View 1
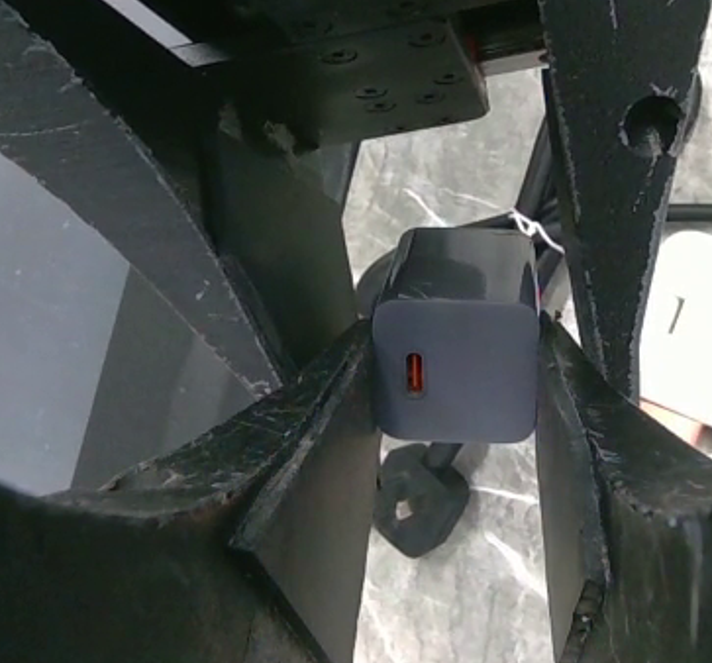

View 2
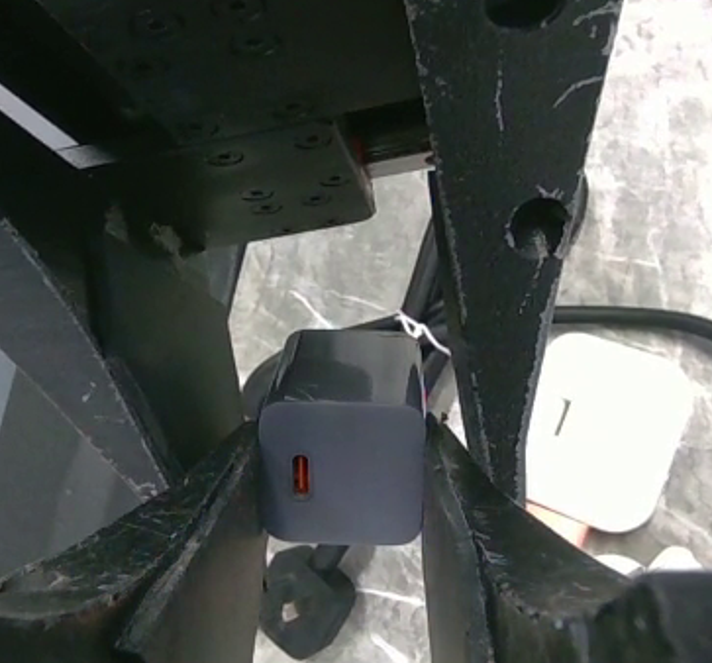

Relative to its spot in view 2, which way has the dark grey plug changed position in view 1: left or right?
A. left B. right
B.
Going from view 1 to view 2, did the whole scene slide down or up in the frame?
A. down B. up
A.
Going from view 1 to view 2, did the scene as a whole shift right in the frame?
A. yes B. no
B.
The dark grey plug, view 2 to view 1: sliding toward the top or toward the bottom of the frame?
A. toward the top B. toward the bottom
A.
